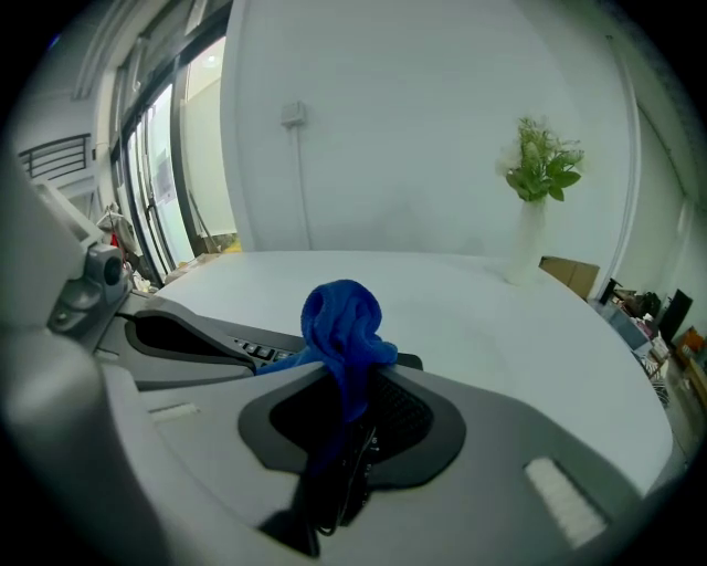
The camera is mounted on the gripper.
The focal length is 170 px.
| distance camera to the point at (262, 317) | 250 millimetres. |
| the point at (338, 154) or the point at (291, 322) in front | The point at (291, 322). |
| the point at (372, 249) depth estimate | 650 millimetres. |
